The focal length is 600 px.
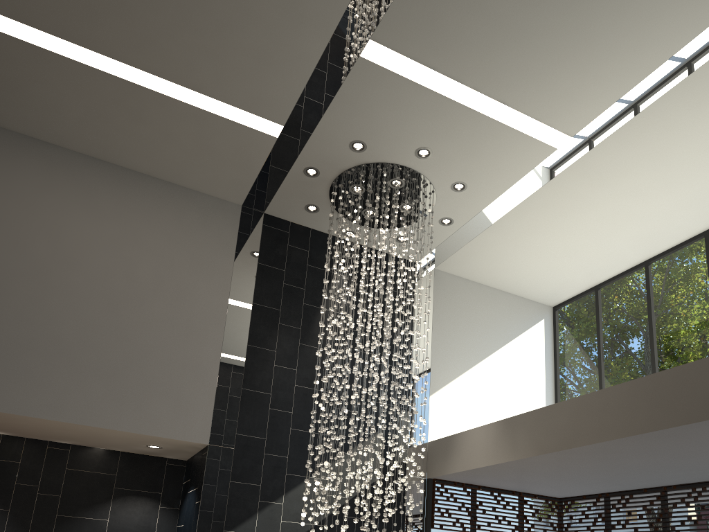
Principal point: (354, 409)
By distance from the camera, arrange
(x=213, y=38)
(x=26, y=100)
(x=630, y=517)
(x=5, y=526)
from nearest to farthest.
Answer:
(x=213, y=38) < (x=26, y=100) < (x=5, y=526) < (x=630, y=517)

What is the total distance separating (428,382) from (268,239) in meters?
2.89

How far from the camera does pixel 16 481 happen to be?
7017mm

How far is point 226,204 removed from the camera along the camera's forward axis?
7554mm

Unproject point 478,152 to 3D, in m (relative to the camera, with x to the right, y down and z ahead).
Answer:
(1.33, -2.76, 6.41)

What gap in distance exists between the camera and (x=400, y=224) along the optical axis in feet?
25.6

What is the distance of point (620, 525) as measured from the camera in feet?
25.6

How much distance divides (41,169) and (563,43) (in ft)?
18.0

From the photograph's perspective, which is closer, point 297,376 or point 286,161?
point 286,161

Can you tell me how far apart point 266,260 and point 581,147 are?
152 inches

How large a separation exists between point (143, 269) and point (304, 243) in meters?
2.14

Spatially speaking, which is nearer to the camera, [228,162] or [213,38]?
[213,38]

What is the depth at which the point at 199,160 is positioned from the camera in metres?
6.86

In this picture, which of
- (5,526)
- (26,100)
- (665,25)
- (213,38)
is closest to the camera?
(665,25)

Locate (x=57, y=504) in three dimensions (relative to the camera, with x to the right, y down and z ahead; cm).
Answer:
(-356, 114, 715)

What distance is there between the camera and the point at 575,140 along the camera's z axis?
6148mm

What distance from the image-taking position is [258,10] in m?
4.96

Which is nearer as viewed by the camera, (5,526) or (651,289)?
(5,526)

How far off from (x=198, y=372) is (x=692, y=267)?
6290mm

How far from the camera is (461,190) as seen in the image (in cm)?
705

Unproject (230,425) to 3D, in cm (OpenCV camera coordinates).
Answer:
(-144, 19, 696)

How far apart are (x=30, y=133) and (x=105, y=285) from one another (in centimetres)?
185

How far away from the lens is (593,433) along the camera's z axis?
5539 millimetres
